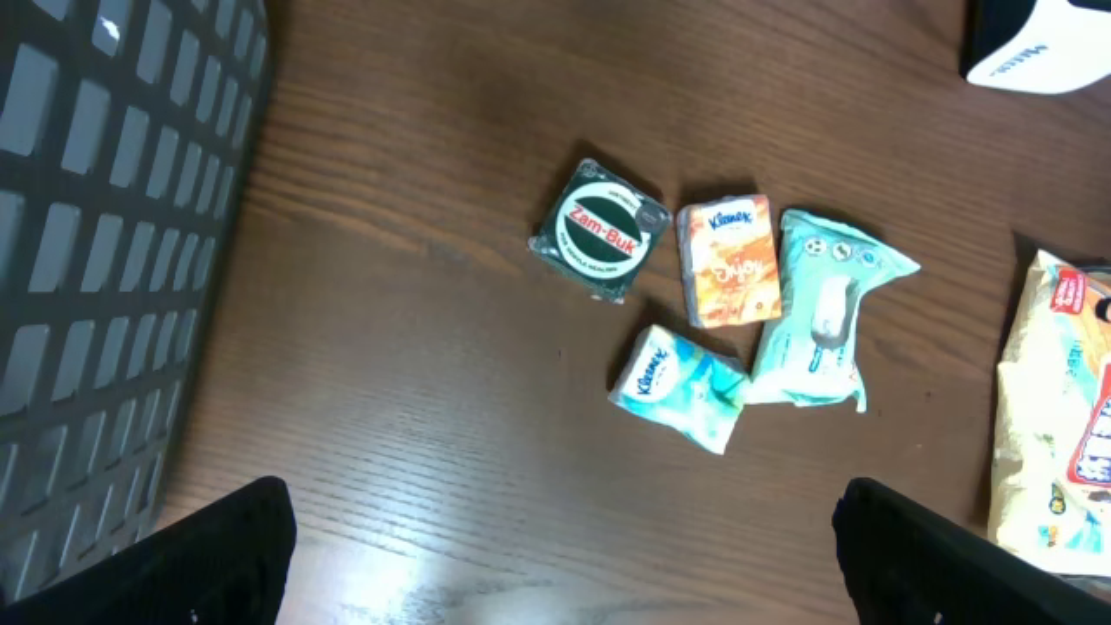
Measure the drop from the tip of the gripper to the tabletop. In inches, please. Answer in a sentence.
The tips are 10 inches up.
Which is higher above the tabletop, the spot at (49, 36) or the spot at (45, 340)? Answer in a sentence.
The spot at (49, 36) is higher.
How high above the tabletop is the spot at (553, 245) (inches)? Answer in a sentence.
Its height is 1 inch.
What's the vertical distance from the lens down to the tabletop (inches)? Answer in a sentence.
The camera is at 13 inches.
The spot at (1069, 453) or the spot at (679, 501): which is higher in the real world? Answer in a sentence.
The spot at (1069, 453) is higher.
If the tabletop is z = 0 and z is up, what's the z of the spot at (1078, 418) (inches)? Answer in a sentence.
It's 1 inch up.
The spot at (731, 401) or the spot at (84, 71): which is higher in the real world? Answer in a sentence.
The spot at (84, 71) is higher.
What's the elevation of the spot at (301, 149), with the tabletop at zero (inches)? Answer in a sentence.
It's 0 inches up.
